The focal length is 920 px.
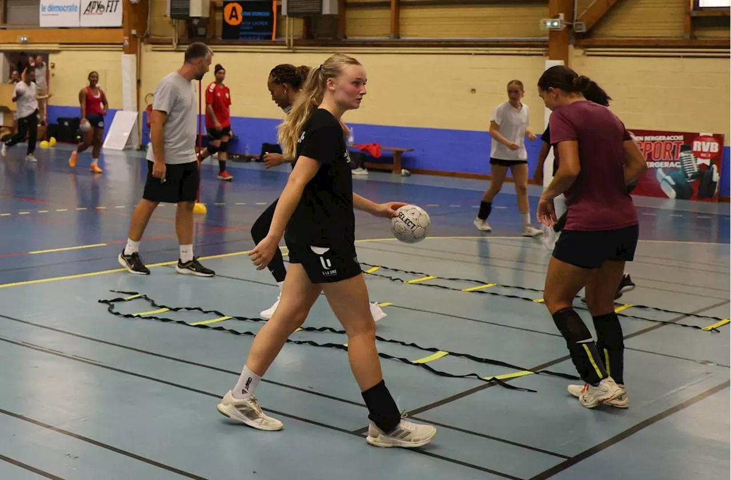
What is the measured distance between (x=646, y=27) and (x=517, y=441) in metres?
14.4

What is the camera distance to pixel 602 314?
17.6 ft

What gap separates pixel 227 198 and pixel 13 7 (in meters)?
17.2

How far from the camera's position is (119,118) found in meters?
25.3

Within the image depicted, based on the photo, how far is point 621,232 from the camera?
506cm

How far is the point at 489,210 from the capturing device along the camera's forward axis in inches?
482

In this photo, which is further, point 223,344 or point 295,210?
point 223,344

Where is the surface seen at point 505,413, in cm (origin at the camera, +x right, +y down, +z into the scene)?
(76, 94, 503)

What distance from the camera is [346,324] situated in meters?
4.39

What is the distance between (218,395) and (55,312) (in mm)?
2412

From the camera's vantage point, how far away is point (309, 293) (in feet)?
14.9

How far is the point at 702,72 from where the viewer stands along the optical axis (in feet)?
54.4

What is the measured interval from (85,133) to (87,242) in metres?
8.66

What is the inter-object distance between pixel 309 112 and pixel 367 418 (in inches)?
65.2

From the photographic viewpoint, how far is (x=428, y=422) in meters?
4.87

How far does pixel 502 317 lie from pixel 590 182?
2.52 metres

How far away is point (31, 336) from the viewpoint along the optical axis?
630 cm

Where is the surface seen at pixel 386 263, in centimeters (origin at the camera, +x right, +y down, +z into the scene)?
(22, 25, 964)

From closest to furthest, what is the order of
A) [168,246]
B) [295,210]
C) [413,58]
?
[295,210] → [168,246] → [413,58]

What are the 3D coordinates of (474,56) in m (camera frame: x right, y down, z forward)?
(2.28, -3.84, 19.31)

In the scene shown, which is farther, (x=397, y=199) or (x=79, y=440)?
(x=397, y=199)

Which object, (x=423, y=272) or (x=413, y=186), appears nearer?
(x=423, y=272)

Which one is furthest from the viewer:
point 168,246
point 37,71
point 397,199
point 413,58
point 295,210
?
point 37,71
